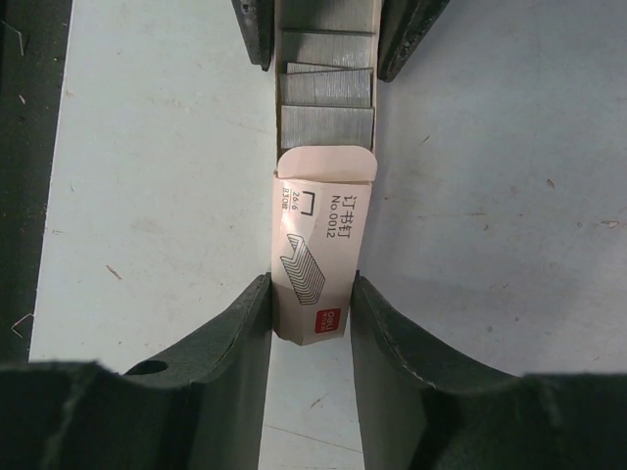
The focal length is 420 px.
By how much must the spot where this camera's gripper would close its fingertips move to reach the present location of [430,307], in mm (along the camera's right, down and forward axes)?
(45, 11, 11)

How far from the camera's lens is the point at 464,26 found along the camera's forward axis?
0.408 ft

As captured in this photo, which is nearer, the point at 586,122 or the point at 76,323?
the point at 586,122

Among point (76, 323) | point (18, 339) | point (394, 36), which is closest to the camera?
point (394, 36)

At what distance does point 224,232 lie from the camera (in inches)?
5.79

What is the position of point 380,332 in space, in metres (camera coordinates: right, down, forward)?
(0.015, 0.021, 0.092)

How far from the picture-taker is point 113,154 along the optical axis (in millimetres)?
136

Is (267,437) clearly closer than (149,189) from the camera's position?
No

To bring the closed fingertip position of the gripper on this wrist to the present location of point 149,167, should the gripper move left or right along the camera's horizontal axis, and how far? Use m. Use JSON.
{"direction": "left", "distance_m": 0.053}

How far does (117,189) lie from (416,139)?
0.329ft

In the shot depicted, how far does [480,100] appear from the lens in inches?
5.21

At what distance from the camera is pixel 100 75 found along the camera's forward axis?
127mm

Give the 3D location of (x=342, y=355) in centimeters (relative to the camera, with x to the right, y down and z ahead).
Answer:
(1.2, 4.8, 16.8)

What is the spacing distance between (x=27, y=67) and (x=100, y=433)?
5.96 inches

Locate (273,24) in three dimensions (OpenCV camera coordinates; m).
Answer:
(-0.011, -0.057, 0.114)

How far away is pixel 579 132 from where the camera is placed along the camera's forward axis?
137 mm

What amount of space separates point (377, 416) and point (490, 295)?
94 mm

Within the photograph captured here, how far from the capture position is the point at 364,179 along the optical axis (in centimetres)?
12.4

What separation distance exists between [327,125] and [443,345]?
0.069 m

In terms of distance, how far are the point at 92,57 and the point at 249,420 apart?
112 millimetres

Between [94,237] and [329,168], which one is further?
[94,237]

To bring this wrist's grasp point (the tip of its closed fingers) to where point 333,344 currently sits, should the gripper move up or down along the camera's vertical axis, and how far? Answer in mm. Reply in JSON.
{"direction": "down", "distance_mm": 26}

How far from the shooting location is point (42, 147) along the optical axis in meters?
0.152

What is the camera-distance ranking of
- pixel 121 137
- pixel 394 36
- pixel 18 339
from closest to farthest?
pixel 394 36 → pixel 121 137 → pixel 18 339

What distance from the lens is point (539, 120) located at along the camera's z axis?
135mm

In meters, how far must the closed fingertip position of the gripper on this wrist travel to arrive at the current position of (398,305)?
0.036

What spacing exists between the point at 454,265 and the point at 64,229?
138 millimetres
